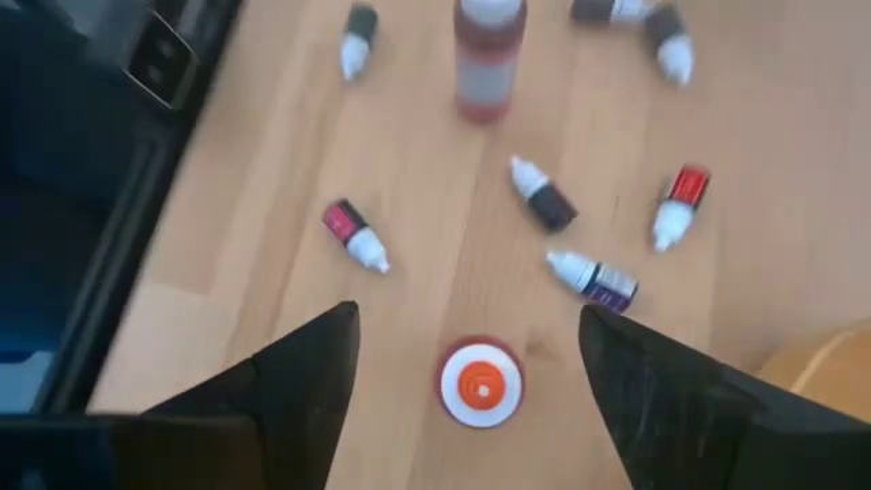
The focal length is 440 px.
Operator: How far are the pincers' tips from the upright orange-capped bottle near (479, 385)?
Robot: about 0.139 m
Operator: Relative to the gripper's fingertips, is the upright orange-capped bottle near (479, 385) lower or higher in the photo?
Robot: lower
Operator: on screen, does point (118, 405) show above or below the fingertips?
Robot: below
